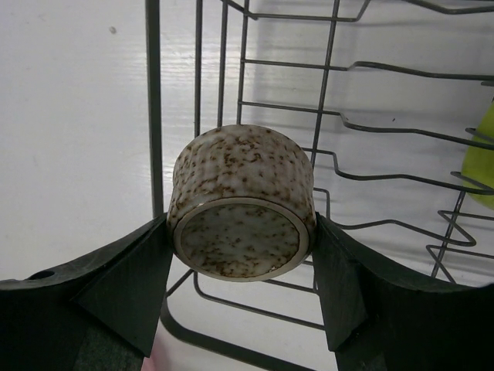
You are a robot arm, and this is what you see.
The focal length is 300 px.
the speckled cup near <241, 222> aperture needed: 59 millimetres
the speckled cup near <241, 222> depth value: 123 millimetres
